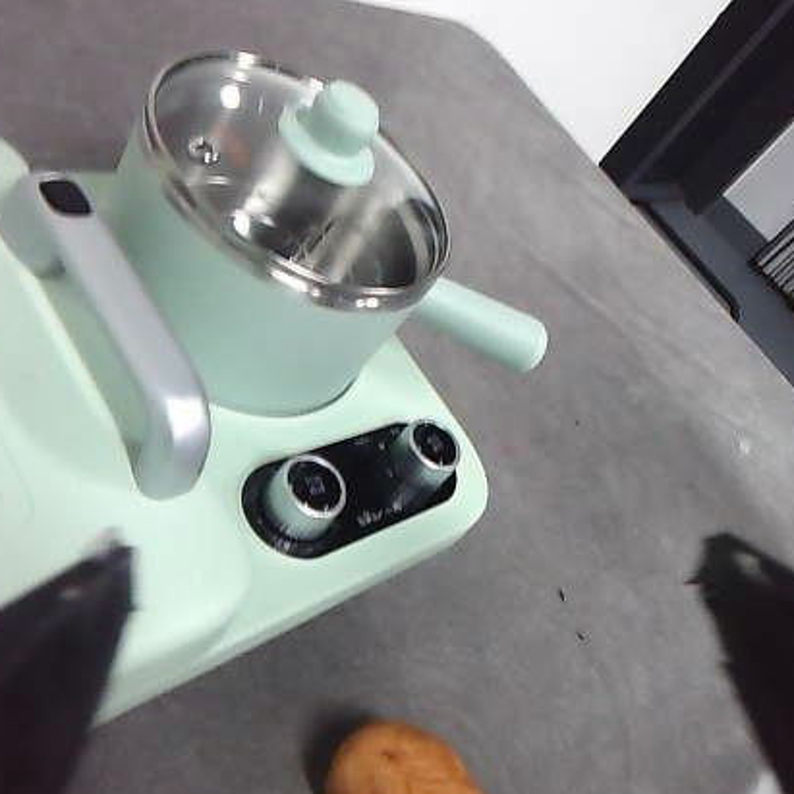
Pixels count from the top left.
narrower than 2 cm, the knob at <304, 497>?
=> no
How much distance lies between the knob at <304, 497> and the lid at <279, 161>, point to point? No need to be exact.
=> 15 cm
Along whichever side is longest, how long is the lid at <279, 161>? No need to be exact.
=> 16 cm
